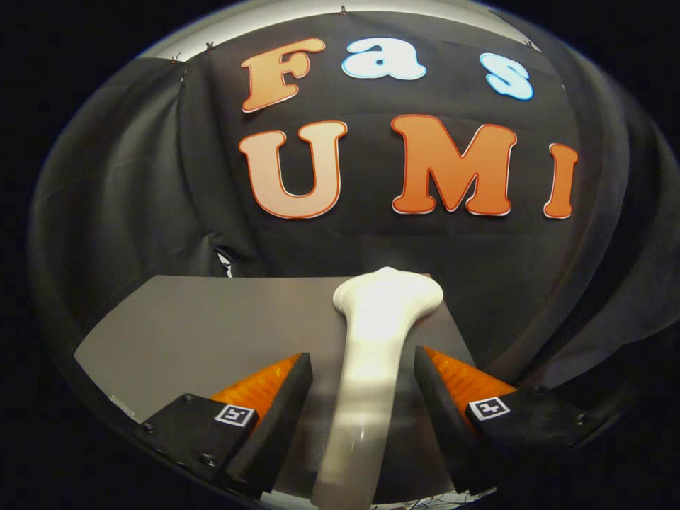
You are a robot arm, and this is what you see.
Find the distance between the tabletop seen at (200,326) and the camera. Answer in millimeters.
224 mm

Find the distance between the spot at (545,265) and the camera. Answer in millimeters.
548 mm

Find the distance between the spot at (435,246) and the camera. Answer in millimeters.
623 mm

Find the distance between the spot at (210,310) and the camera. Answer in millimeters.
252 mm

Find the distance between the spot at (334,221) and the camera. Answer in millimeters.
667 mm

